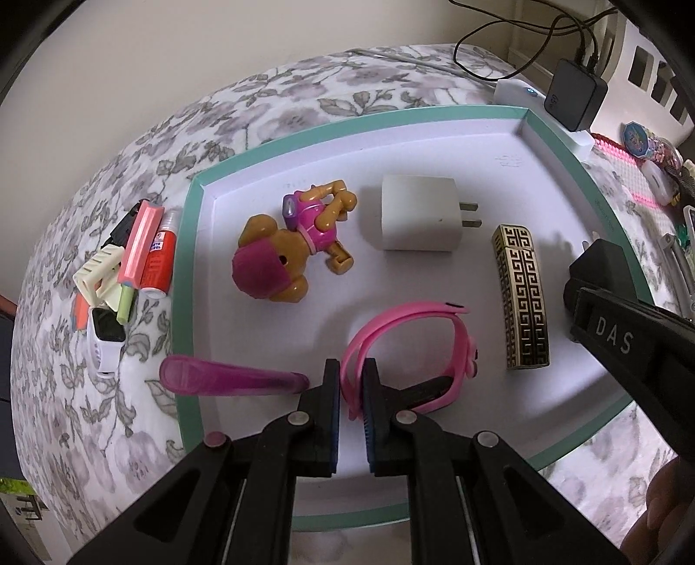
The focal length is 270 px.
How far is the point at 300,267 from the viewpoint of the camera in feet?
0.443

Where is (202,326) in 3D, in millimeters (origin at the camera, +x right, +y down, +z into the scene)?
(-91, 17, 152)

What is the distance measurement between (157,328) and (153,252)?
0.059 m

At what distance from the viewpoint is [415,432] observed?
0.070 meters

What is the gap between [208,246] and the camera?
0.574ft

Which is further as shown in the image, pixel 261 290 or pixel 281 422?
pixel 261 290

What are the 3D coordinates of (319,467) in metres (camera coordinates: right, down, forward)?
(-0.008, 0.048, 0.065)

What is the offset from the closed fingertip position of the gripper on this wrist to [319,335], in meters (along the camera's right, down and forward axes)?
(-0.014, -0.015, 0.012)

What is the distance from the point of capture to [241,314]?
15.4 cm

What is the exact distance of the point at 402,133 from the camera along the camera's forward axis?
175 mm

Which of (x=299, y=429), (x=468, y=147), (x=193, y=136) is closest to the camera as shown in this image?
(x=299, y=429)

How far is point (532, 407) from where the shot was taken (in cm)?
11.1

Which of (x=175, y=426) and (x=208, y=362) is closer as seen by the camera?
(x=208, y=362)

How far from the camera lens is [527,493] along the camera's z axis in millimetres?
43

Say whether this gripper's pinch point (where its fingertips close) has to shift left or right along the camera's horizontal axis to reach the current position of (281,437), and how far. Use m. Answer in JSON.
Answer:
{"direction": "left", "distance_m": 0.019}

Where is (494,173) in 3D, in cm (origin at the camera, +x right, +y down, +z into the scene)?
(11.1, -9.4, 16.2)

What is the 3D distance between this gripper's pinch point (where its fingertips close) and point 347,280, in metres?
0.049

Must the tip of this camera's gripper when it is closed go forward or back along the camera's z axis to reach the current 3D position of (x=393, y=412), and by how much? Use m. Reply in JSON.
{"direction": "back", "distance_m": 0.049}

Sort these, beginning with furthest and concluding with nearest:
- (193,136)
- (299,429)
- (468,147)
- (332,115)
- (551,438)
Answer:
(193,136) > (332,115) > (468,147) > (551,438) > (299,429)

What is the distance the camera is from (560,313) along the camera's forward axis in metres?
0.123

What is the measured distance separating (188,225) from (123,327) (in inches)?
4.49

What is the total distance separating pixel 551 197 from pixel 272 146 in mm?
215

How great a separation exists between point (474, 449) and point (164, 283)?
0.211 metres

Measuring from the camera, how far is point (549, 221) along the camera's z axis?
14.3 cm

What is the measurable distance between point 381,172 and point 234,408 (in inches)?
7.13

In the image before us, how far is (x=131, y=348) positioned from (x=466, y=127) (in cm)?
33.1
